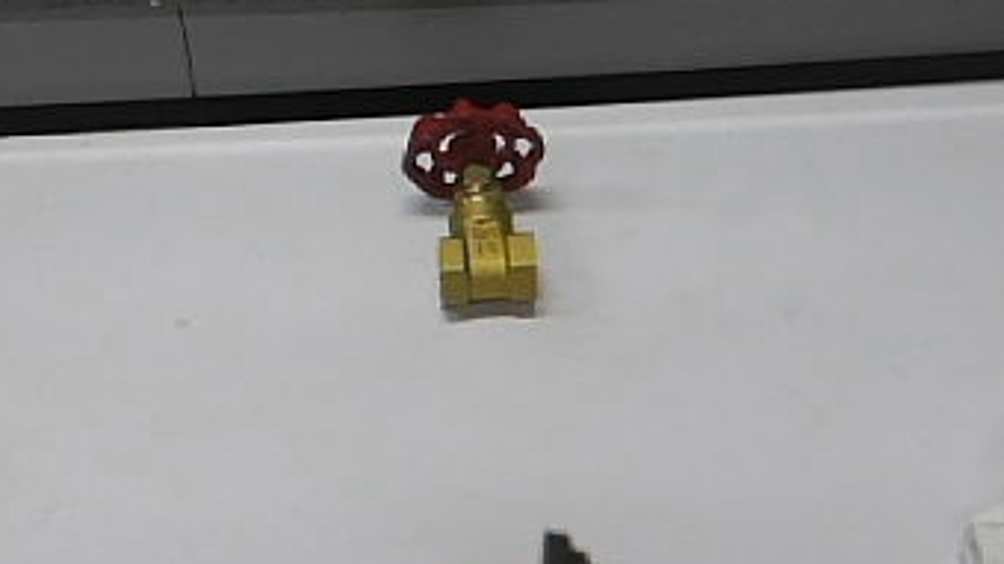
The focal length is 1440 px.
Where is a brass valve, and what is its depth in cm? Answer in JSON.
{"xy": [473, 155], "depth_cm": 53.0}
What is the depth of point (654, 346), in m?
0.497
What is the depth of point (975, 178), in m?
0.564
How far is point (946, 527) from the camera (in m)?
0.442
